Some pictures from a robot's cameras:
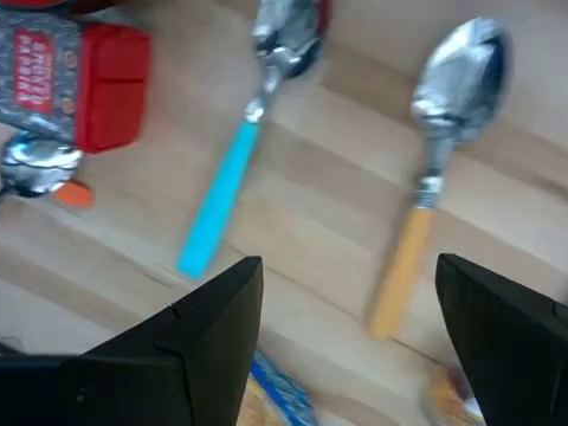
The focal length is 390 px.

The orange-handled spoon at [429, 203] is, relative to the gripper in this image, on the right.
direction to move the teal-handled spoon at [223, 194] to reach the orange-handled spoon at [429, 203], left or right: right
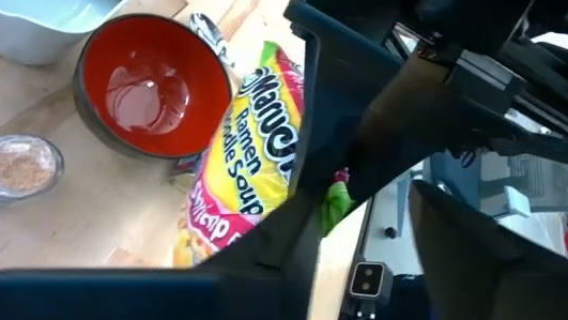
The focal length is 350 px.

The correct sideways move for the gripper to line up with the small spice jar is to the left.
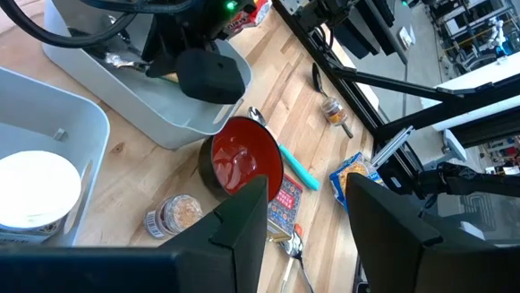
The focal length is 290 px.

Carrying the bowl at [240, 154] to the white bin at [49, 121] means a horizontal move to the left in the frame.
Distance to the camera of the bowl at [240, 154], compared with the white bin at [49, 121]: farther.
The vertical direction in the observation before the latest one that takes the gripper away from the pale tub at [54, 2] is down.
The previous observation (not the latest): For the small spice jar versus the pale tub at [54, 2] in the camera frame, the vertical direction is down.
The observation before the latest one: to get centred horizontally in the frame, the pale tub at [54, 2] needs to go right.
